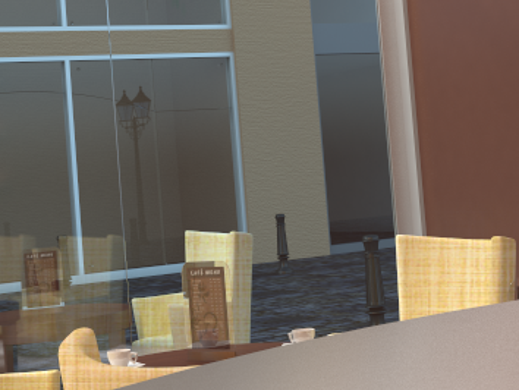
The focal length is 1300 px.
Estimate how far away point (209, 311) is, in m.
4.383
